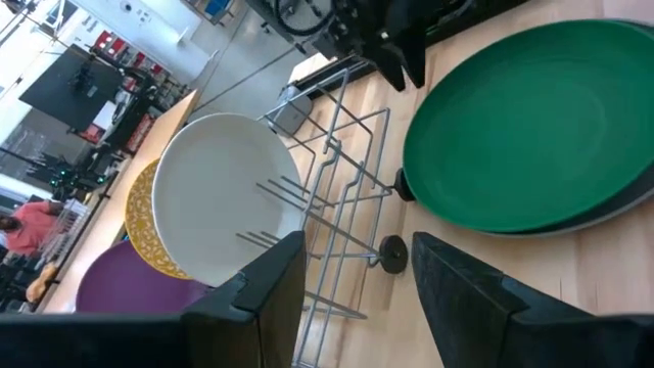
The Euclidean distance from the gripper fingertips to the white plate at (226, 153) is 37.4 centimeters.
The Euclidean distance from the gripper fingertips to the green plate at (529, 142) is 32.1 centimeters.
